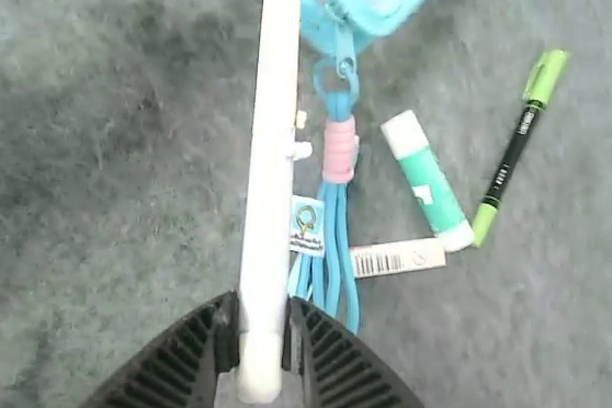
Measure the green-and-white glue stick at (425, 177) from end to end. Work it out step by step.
Real size ~ 8.2 cm
Opposite edges: (395, 116), (461, 249)
Size in pixels = sqrt((461 - 395)**2 + (249 - 116)**2) = 148 px
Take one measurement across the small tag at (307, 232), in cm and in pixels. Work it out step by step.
Real size ~ 3.0 cm
Opposite edges: (307, 197), (307, 253)
Size in pixels = 253 - 197 = 56 px
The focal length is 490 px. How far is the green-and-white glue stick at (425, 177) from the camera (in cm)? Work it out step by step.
Depth = focal length * real size / size in pixels = 490 * 8.2 / 148 = 27.1 cm
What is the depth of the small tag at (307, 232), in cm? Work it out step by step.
Depth = focal length * real size / size in pixels = 490 * 3.0 / 56 = 26.2 cm
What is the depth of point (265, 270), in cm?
13.7
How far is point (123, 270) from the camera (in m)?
0.249
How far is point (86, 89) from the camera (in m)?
0.253
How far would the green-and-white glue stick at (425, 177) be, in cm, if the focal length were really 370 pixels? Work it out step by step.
Depth = focal length * real size / size in pixels = 370 * 8.2 / 148 = 20.5 cm
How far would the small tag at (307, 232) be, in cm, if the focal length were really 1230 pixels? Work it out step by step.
Depth = focal length * real size / size in pixels = 1230 * 3.0 / 56 = 65.9 cm
